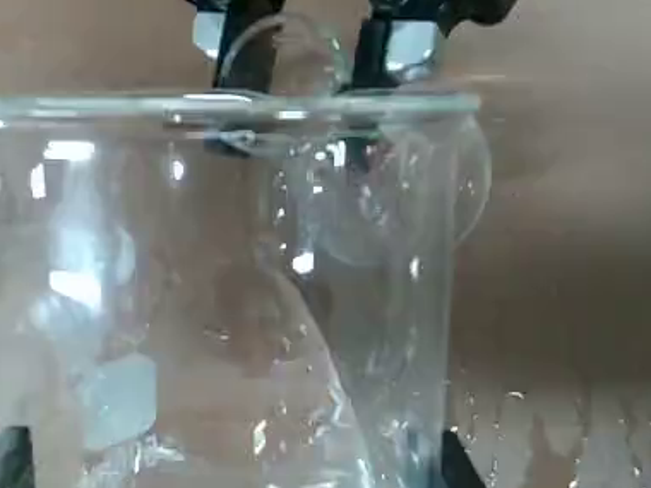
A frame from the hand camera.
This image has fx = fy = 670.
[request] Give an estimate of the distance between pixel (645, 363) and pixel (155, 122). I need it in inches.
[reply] 11.8 in
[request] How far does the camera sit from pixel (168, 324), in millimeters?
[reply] 198 mm
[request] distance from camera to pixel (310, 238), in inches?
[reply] 9.1 in
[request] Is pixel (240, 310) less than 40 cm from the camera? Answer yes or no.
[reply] Yes
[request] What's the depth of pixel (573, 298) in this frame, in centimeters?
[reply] 36.7 cm
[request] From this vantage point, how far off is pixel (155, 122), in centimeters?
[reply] 16.9 cm
